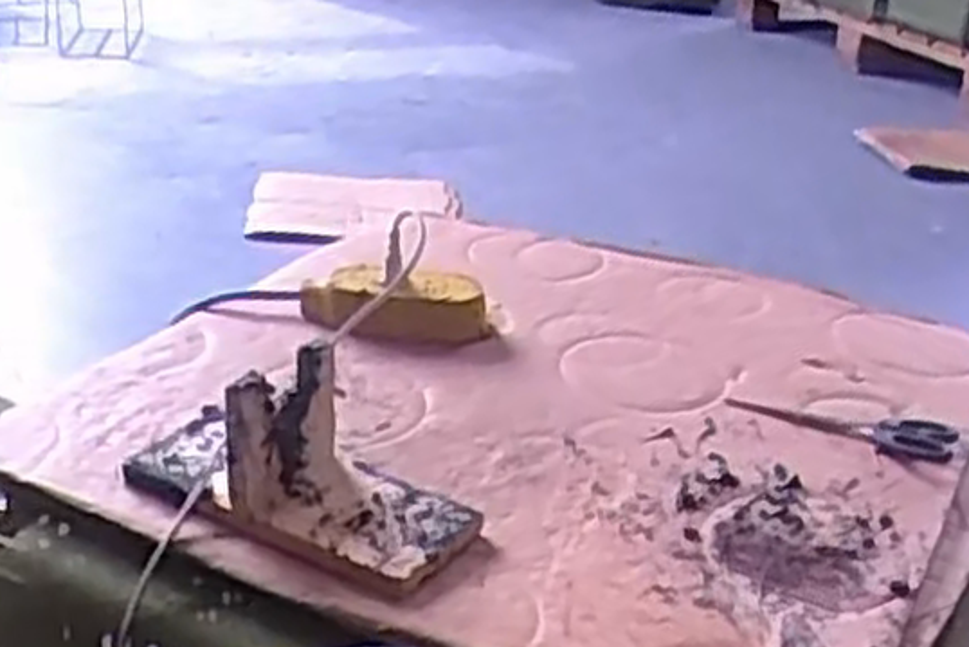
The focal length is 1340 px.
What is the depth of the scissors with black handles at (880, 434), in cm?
89.4
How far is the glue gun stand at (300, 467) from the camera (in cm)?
76.1
